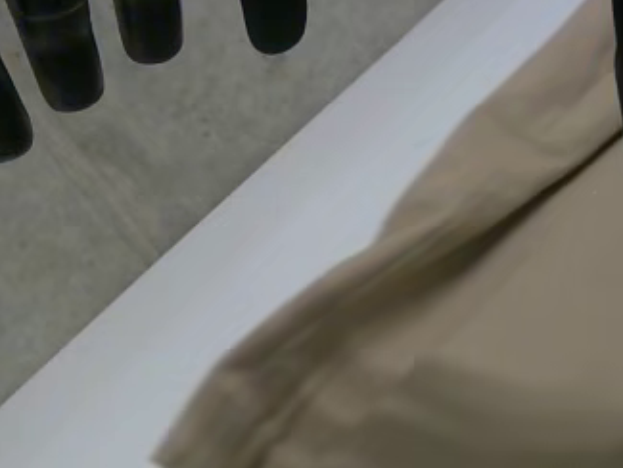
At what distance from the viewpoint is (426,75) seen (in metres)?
0.63

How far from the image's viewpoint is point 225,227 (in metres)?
0.63

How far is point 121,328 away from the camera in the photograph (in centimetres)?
58.4

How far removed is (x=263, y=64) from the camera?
0.73 m

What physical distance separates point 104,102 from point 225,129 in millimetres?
113

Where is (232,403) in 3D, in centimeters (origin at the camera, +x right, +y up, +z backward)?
(-3.7, -7.9, -34.3)

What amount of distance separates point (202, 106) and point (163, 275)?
0.545 ft

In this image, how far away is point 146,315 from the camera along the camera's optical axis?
0.57 meters

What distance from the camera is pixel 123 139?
66.3cm

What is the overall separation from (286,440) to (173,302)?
10.16 inches

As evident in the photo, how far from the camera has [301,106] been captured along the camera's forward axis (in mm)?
750

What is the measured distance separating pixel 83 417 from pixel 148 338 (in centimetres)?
7.3

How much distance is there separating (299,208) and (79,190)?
0.690 ft

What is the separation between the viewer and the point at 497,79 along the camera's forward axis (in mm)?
522

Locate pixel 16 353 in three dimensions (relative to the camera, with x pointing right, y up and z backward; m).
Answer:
(-0.248, -0.101, -0.618)

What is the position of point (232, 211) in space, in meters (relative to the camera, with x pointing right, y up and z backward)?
(-0.068, 0.018, -0.657)

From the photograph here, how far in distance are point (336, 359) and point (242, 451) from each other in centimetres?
6.0

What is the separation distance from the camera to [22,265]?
62.1cm
